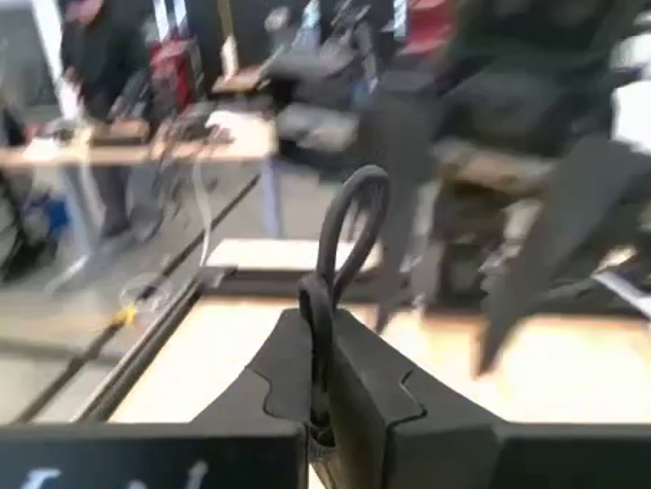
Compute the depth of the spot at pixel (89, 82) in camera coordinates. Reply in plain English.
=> The spot at pixel (89, 82) sits about 2.16 meters away.
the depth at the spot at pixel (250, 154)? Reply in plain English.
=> Its depth is about 1.78 meters.
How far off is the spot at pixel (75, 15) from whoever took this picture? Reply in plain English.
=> Around 2.15 meters.
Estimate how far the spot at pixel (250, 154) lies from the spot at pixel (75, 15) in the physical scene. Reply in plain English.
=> Straight line: 1.25 meters.
